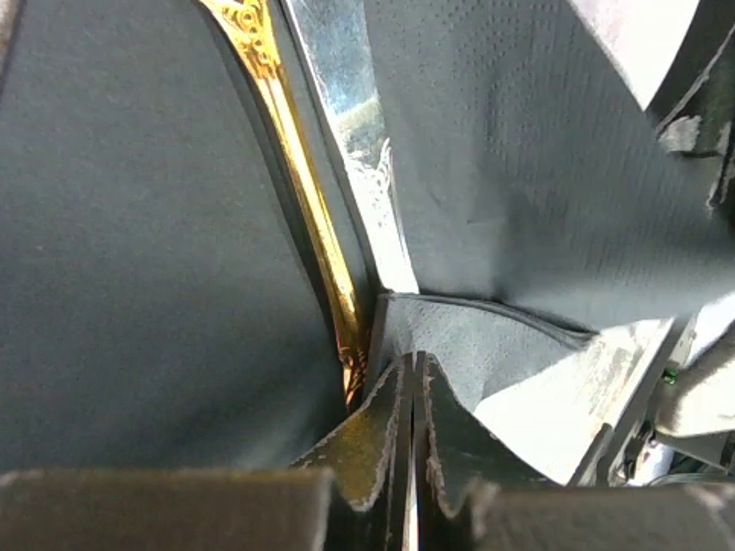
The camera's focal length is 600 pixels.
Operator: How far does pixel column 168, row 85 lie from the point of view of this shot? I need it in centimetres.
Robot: 9.3 cm
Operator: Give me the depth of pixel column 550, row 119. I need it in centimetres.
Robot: 16.7 cm
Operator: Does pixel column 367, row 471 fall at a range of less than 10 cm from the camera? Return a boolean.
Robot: True
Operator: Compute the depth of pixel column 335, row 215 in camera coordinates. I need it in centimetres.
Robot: 13.1 cm
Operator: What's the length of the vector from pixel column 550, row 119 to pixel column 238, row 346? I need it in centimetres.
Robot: 10.8 cm
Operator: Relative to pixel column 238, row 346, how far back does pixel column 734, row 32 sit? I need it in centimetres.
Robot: 4.5 cm
